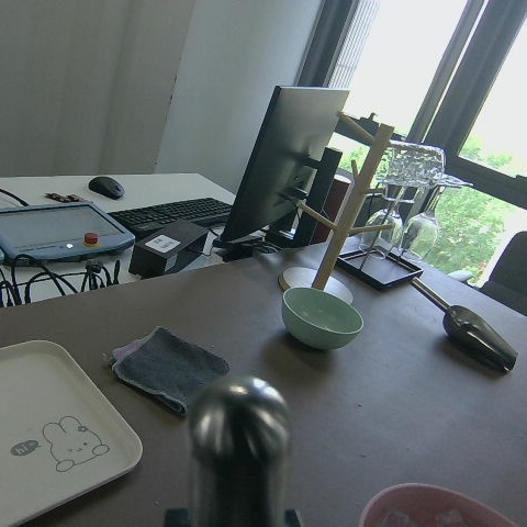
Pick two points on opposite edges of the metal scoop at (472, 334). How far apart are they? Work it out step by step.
Real span: about 24.3 cm
Endpoints: (414, 278), (510, 370)
Apparent span = sqrt((510 - 414)^2 + (370 - 278)^2) = 133 px
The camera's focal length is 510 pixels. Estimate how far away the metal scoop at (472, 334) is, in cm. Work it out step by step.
Depth = focal length * real span / apparent span = 510 * 24.3 / 133 = 93.2 cm
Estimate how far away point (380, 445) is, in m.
0.654
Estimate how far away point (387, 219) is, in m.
1.066
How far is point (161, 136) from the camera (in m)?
2.432
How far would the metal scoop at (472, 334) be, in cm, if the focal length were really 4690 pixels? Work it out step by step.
Depth = focal length * real span / apparent span = 4690 * 24.3 / 133 = 856.9 cm
